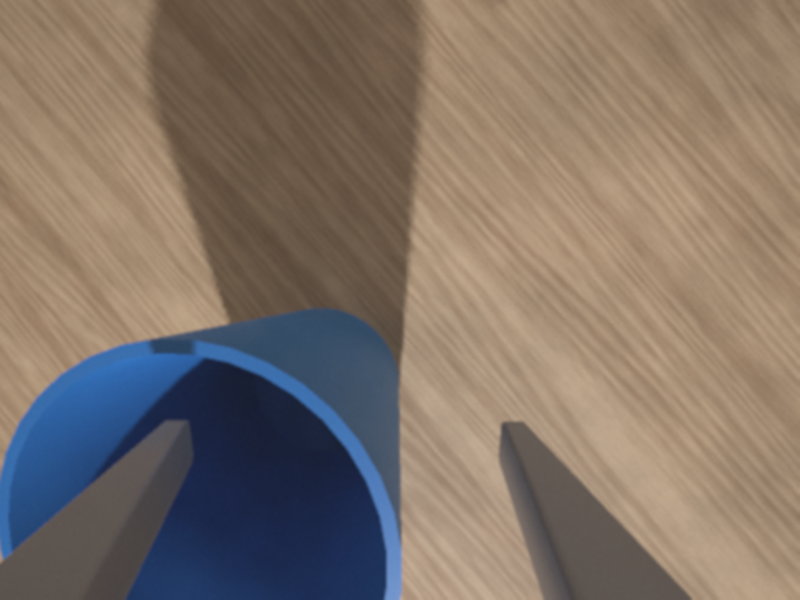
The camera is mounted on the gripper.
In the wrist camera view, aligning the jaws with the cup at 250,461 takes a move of 4.2 centimeters left and 6.8 centimeters down.
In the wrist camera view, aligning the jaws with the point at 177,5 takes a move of 7.4 centimeters left and 9.7 centimeters up.
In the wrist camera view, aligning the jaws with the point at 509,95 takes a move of 5.6 centimeters right and 6.4 centimeters up.
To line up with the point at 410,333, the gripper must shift right.
